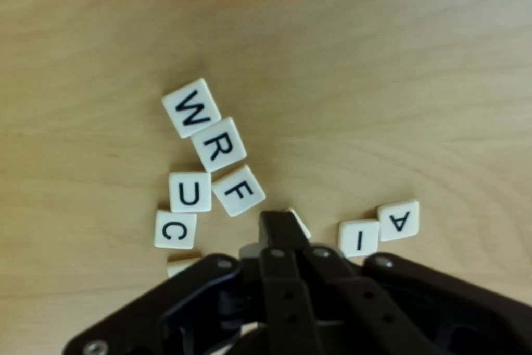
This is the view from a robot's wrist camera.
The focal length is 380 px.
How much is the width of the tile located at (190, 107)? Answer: Measured across, the tile located at (190, 107) comes to 1.9 centimetres.
